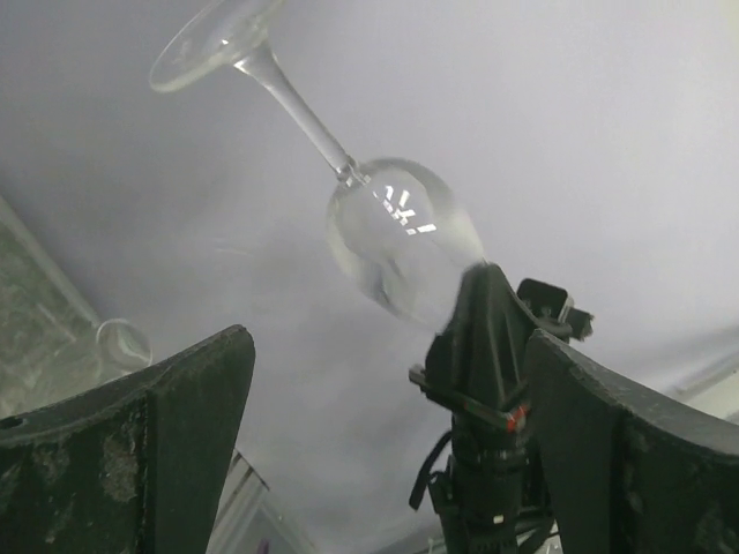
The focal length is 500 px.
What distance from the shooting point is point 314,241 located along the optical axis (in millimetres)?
660

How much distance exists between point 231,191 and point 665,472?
2.132ft

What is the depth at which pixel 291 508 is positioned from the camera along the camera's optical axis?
0.80 metres

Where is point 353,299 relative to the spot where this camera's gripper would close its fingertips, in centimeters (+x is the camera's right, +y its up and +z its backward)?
(-2.5, -1.2, -52.3)

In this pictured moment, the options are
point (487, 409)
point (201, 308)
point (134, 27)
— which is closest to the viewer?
point (487, 409)

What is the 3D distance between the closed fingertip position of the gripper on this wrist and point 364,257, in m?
0.10

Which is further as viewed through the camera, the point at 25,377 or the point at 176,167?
the point at 176,167

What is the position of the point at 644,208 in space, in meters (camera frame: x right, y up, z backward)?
(0.357, 0.089, -0.618)

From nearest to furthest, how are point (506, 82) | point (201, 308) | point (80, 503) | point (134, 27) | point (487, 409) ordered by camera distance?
point (80, 503)
point (487, 409)
point (506, 82)
point (134, 27)
point (201, 308)

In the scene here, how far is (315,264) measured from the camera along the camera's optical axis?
2.195 feet

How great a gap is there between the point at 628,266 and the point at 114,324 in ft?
2.35

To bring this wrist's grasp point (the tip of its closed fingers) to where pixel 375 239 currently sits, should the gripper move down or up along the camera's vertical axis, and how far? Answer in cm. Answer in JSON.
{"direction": "up", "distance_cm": 3.6}

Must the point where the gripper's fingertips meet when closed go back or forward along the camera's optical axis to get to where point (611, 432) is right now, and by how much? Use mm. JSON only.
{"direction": "back", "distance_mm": 66}

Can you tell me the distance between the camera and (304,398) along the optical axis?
734 millimetres

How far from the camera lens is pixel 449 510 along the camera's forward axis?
366mm

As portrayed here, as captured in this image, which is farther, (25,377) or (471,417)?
(25,377)

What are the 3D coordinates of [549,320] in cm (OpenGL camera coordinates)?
(11.9, -2.9, -32.2)

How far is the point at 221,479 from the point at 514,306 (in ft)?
0.63

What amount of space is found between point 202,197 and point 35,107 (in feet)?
0.81

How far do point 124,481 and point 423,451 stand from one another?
0.68 meters

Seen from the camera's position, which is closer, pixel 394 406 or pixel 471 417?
pixel 471 417

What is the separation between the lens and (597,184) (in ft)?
2.00

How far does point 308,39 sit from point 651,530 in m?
0.62

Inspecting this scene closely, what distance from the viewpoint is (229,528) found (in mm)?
689

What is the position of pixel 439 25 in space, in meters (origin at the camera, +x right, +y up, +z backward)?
(0.081, 0.288, -0.566)

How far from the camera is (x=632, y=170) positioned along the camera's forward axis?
1.982 feet

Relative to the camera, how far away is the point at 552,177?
610mm
